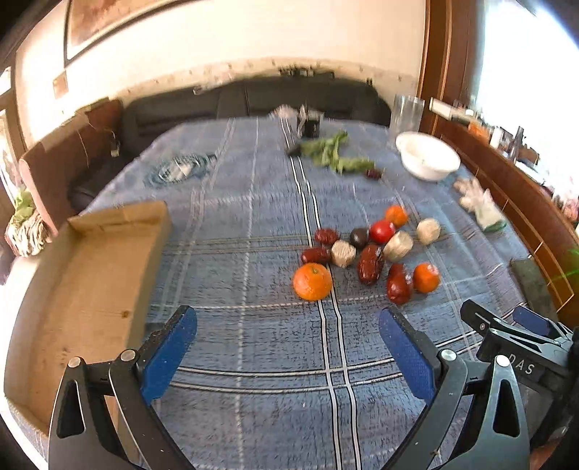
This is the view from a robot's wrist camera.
The camera's distance to point [413, 365] comes out to 7 centimetres.
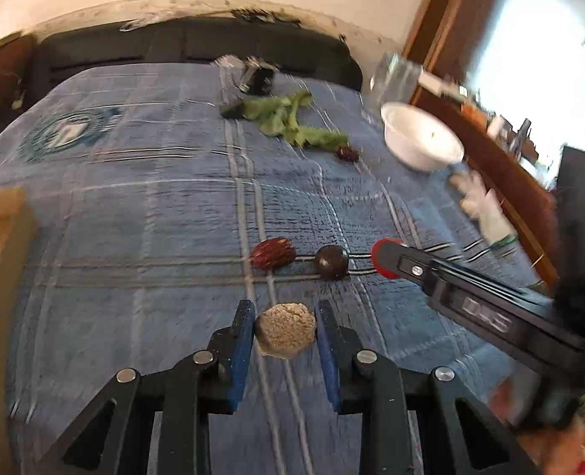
The camera's distance to point [507, 259] comes out to 28 centimetres.
